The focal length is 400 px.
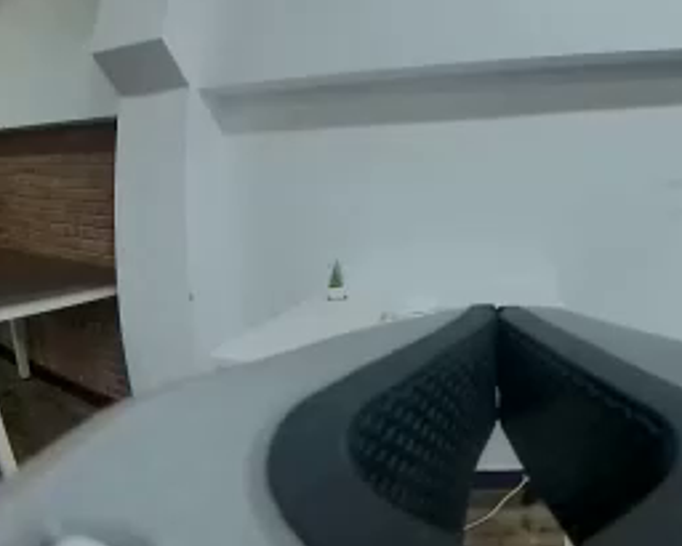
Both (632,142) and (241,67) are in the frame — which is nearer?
(632,142)

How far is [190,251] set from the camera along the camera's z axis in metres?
1.580

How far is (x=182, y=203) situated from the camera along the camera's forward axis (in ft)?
5.083

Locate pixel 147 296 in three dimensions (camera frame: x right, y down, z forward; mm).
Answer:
(-756, 123, 1706)

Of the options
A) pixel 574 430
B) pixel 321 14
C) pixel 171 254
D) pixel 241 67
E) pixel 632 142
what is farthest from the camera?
pixel 171 254

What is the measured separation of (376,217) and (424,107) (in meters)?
0.424

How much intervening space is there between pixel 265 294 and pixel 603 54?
4.960 feet

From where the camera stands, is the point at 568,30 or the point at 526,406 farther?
the point at 568,30

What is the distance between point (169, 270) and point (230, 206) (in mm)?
335

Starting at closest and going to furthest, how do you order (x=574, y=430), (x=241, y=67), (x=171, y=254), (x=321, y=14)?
(x=574, y=430) < (x=321, y=14) < (x=241, y=67) < (x=171, y=254)

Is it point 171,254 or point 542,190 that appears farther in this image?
point 171,254

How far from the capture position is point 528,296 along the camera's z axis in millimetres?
1192

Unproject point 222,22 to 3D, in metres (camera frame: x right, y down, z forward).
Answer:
(-0.519, -0.895, 1.402)

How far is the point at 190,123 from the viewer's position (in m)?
1.507

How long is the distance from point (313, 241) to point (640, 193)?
3.880 feet

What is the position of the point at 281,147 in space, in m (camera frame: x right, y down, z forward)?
(-0.245, -0.461, 1.559)

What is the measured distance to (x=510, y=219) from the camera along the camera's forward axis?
1.261m

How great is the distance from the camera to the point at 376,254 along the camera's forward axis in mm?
1479

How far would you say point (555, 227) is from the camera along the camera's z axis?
1206mm

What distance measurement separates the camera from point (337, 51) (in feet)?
4.028

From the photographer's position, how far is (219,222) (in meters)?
1.682

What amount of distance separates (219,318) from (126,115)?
887mm

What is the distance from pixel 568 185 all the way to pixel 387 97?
2.352ft
